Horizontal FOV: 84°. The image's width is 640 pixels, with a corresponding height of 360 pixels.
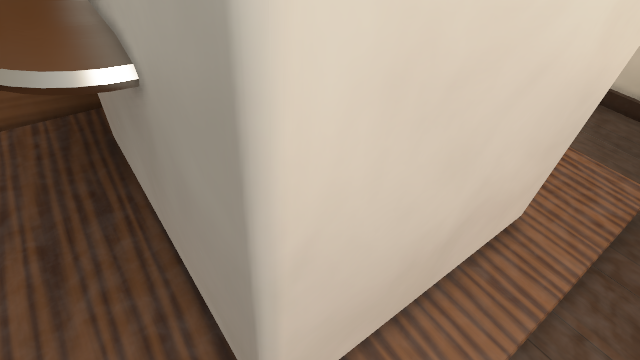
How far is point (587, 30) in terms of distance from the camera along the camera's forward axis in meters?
0.457

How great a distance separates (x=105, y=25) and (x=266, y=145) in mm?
392

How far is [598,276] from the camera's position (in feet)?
3.477

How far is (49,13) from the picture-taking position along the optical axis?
48.6cm

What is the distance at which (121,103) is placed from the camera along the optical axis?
26.08 inches

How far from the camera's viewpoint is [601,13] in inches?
17.81

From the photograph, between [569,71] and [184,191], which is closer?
[184,191]

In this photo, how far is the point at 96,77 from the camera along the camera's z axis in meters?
0.416

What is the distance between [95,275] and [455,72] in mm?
847

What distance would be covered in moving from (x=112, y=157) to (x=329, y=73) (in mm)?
1080

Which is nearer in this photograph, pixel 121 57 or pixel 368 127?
pixel 368 127

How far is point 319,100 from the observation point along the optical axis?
0.229m

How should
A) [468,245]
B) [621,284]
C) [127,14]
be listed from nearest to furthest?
[127,14], [468,245], [621,284]

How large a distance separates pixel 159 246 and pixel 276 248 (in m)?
0.669

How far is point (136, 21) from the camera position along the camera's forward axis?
0.341 meters

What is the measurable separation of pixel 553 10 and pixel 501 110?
0.116 metres

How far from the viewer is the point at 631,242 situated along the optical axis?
117.3 centimetres

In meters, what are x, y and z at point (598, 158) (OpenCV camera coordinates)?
(1.189, -0.092, 1.517)

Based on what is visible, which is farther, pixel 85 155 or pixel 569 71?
pixel 85 155

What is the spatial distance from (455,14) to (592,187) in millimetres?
1223

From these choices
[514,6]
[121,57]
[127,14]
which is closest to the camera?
[514,6]

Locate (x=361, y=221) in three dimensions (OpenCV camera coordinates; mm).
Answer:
(44, 44, 377)

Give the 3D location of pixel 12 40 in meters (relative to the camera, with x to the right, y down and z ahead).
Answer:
(-0.368, -0.167, 0.425)
